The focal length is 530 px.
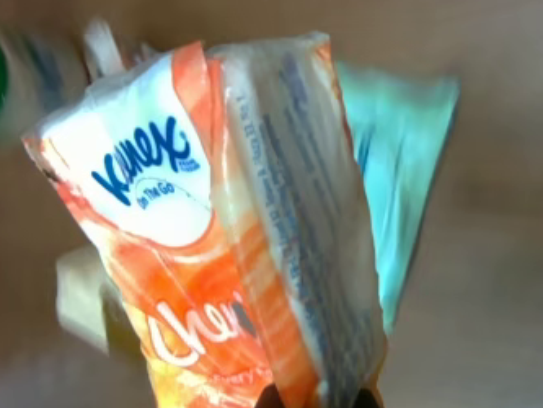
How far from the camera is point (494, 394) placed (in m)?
0.26

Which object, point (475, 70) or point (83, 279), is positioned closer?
point (475, 70)

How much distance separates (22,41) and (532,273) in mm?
308

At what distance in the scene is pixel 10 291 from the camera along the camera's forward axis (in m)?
0.45

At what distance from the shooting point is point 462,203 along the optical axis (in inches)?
10.10

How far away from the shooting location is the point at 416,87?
0.26 meters

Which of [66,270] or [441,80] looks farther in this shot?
[66,270]

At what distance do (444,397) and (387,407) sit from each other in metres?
0.04

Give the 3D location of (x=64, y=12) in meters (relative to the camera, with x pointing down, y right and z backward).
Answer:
(-0.125, -0.134, -0.364)

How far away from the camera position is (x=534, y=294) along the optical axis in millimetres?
246

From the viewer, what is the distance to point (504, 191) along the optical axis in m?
0.24

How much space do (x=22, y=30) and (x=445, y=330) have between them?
13.49 inches

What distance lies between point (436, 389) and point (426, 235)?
0.09 meters

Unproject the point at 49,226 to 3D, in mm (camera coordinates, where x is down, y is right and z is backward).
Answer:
(17, -162, -408)

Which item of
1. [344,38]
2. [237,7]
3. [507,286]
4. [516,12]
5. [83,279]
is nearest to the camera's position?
[516,12]

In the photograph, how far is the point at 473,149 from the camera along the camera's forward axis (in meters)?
0.25

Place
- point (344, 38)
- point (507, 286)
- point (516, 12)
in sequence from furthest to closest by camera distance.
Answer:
point (344, 38)
point (507, 286)
point (516, 12)

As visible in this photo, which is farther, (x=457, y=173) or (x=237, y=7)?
(x=237, y=7)

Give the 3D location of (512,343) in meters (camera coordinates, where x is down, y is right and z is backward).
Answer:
(0.071, 0.123, -0.255)

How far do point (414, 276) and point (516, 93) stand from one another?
10.5 cm

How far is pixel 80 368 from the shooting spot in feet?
1.38

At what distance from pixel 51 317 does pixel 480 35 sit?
36.6 cm

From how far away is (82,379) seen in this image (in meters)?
0.42
